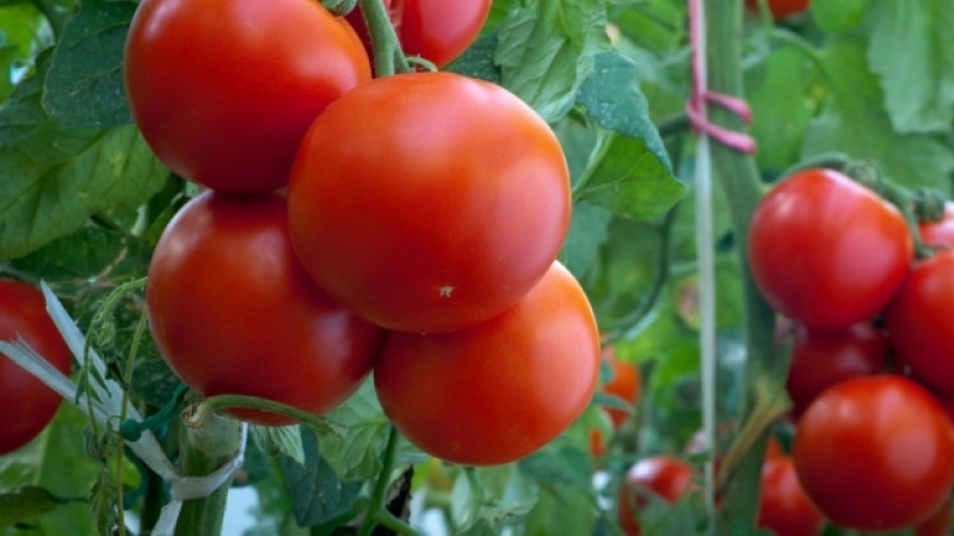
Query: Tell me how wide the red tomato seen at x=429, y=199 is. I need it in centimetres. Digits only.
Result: 7.1
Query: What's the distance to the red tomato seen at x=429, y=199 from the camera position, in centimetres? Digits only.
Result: 51.1
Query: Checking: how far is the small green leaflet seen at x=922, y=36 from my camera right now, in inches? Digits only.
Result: 42.0
